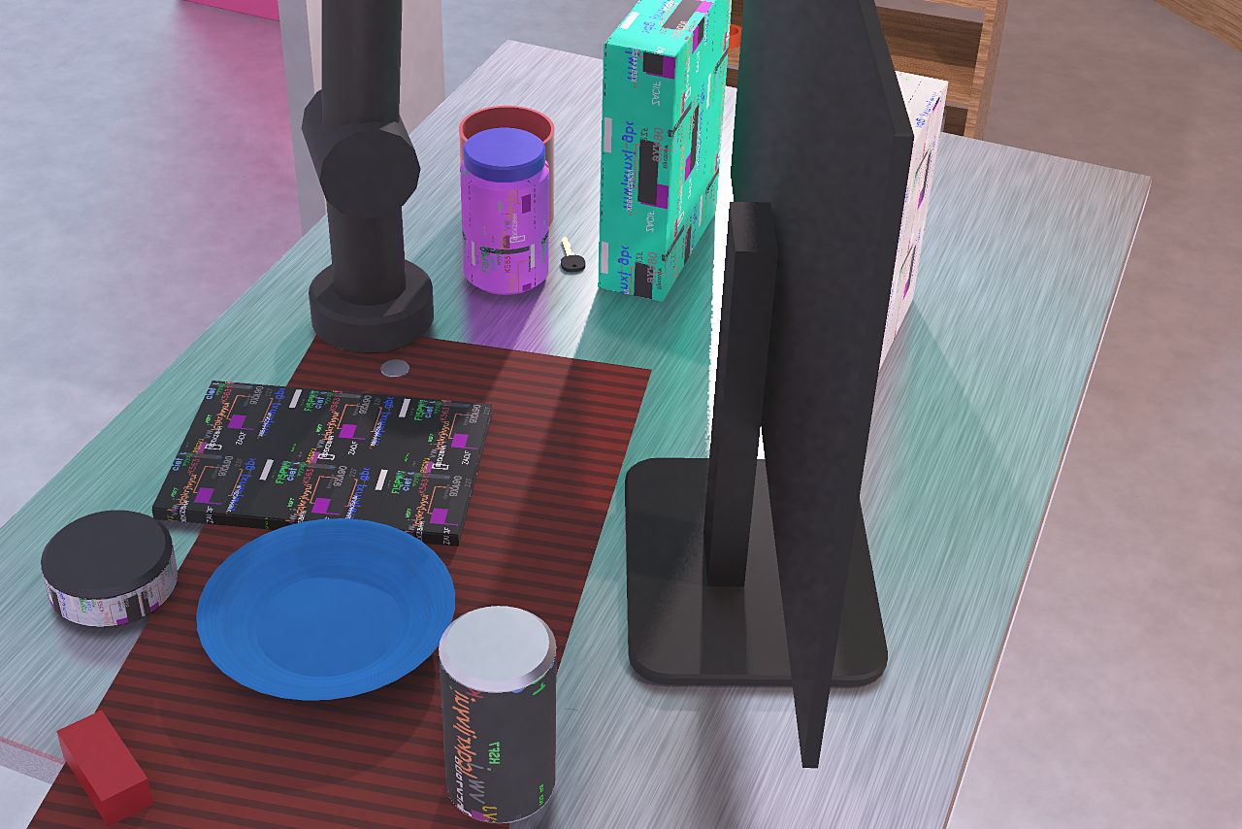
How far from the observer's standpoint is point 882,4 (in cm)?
404.9

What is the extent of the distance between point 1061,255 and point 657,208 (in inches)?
15.11

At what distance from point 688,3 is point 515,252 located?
9.65 inches

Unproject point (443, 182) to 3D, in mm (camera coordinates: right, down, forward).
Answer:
(-164, -214, 1582)

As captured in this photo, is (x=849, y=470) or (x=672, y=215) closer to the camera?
(x=849, y=470)

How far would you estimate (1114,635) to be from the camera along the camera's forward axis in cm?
243.6

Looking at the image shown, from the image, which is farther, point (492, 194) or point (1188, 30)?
point (1188, 30)

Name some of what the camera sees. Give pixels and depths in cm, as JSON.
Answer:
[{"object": "jar", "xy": [505, 211], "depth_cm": 138.5}, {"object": "plate", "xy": [325, 609], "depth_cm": 114.1}]

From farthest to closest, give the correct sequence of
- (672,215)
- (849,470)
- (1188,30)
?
(1188,30) > (672,215) > (849,470)

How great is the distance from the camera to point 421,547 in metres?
1.164

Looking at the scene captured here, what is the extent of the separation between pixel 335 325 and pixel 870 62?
74.2 cm

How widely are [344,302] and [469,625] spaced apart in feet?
1.537

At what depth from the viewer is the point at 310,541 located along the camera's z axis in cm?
117.5

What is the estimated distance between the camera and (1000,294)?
4.804 ft

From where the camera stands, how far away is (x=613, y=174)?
1.381 meters

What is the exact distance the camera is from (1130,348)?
298.4 cm

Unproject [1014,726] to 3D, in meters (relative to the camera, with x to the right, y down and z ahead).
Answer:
(0.529, 0.419, 2.296)

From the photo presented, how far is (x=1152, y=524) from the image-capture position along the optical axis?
2.624 m
